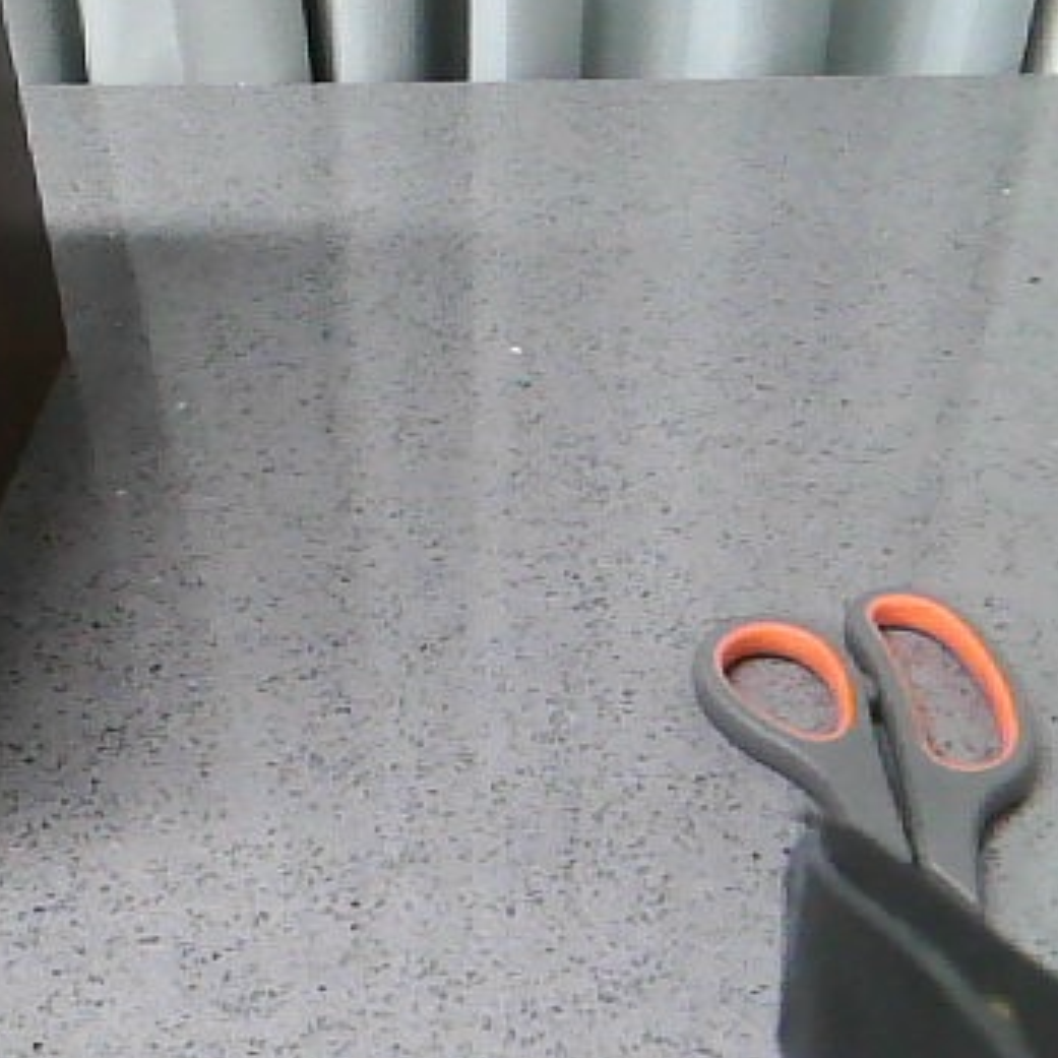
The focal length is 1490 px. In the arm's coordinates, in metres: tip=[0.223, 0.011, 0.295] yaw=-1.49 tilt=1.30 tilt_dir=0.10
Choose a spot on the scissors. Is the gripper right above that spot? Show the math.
Scissors: pixel (876, 769)
Going straight down, the gripper lands: below the image
Error right in the image ~ 0.108 m
Error up in the image ~ 0.170 m
Image right, in the arm's axes = (cos(yaw), sin(yaw)) = (cos(-1.49), sin(-1.49)) = (0.081, -0.997)
Image up, in the arm's axes = (-sin(yaw), cos(yaw)) = (0.997, 0.081)
Move = error right * image right + error up * image up = 0.108 * (0.081, -0.997) + 0.170 * (0.997, 0.081) = (0.178, -0.094) m
Target = tip + move = (0.223, 0.011) + (0.178, -0.094) = (0.401, -0.083) m
Distance to move = sqrt(0.178**2 + (-0.094)**2) = 0.201 m
Lined up (within 0.02 m)? 0.201 >= 0.02, so no
